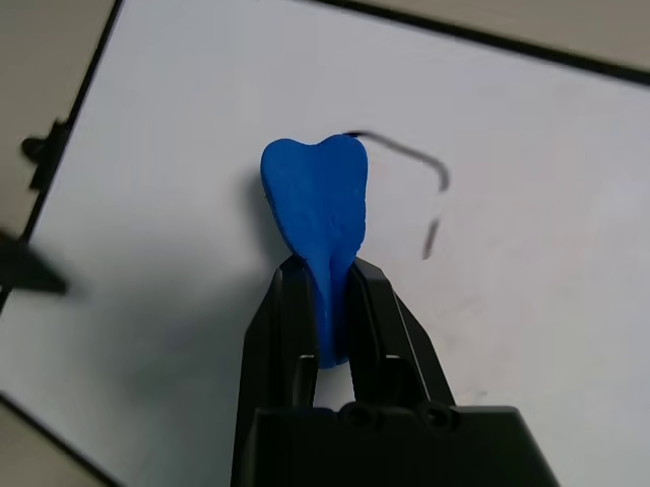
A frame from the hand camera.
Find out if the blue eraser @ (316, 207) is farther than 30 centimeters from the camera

No.

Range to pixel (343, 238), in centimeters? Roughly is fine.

12 centimeters.

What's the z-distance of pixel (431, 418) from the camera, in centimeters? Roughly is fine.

7 centimeters.

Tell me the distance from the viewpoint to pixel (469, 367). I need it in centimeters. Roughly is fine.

15 centimeters.

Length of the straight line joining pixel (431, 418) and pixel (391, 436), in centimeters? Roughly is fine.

1 centimeter.

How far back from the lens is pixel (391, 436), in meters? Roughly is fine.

0.06 meters.

